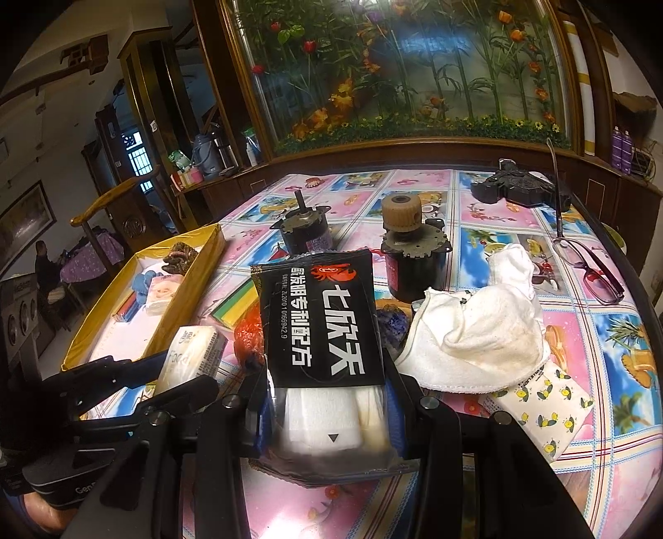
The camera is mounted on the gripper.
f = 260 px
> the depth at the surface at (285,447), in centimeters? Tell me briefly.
Somewhere near 7.9 cm.
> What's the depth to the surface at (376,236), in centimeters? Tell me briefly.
Looks like 33.9 cm.
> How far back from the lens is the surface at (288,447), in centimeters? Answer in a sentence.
That's 7.9 cm.
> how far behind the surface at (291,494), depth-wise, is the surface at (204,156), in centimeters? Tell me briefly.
Looks like 137.5 cm.
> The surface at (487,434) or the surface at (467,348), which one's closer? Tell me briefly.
Should be the surface at (487,434).
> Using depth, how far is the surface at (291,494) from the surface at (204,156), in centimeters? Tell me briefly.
Approximately 193.3 cm.
